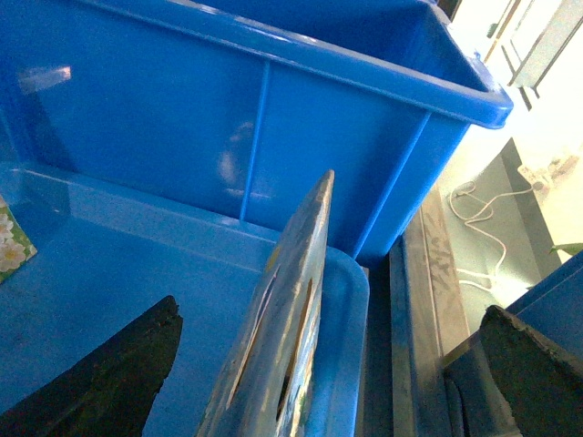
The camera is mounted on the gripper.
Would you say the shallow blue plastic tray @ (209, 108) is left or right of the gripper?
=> Left
